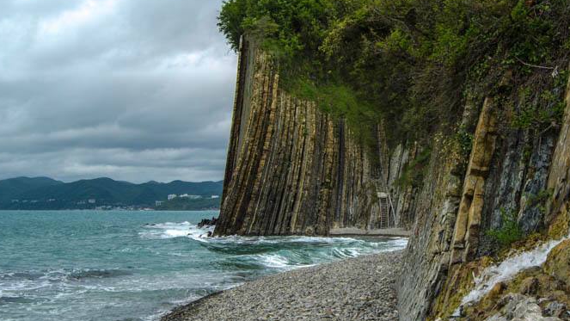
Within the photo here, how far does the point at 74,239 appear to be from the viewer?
51.9 meters

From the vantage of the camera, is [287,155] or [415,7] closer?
[415,7]

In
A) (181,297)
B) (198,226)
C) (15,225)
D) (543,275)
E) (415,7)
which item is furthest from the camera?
(15,225)

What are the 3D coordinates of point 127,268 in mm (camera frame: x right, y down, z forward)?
(-6951, 4916, 27803)

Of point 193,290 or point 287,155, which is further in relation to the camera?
point 287,155

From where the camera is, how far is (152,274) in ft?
83.5

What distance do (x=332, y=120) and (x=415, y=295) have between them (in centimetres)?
3223

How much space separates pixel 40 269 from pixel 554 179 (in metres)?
26.6

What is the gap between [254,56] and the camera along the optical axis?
43.8 metres

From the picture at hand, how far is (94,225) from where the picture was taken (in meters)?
82.2

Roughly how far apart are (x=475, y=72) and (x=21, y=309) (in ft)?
49.6

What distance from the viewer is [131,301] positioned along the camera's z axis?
19.2 metres

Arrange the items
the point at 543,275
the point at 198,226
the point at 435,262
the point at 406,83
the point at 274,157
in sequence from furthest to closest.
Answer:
1. the point at 198,226
2. the point at 274,157
3. the point at 406,83
4. the point at 435,262
5. the point at 543,275

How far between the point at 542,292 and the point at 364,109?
126 ft

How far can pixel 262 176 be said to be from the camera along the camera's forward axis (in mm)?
41397

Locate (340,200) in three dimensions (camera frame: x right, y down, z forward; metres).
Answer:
(4.12, 2.92, 41.54)

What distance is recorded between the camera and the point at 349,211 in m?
41.3

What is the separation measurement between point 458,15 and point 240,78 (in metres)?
35.3

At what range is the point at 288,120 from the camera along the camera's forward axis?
138 feet

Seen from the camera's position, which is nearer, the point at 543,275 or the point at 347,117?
the point at 543,275

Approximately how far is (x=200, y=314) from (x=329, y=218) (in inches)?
1009

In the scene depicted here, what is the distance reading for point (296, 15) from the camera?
44139 mm

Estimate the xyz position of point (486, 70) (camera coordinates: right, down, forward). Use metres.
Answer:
(4.15, -1.88, 11.36)
